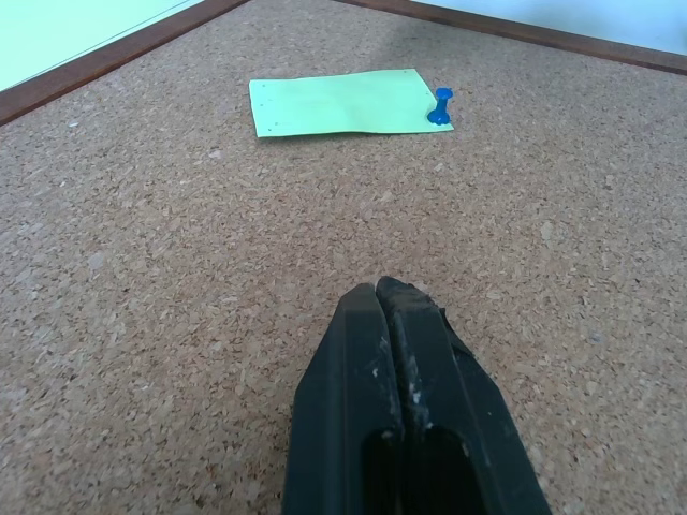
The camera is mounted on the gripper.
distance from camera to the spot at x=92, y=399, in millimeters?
Somewhere near 88 millimeters.

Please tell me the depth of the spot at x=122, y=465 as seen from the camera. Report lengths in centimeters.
Somewhere near 8.0 centimeters.

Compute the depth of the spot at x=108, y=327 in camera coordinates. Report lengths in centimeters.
The depth is 9.9 centimeters.

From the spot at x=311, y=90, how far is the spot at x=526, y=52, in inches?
Looks like 4.5 inches.

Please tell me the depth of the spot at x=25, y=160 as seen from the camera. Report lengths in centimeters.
The depth is 13.9 centimeters.

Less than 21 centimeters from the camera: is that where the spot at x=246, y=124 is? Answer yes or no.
Yes

